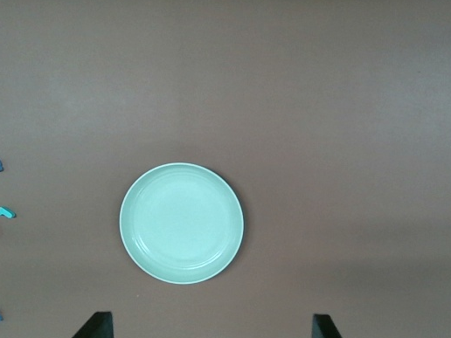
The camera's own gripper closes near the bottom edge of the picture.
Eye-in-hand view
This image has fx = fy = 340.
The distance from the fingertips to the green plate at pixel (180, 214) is 406 mm.
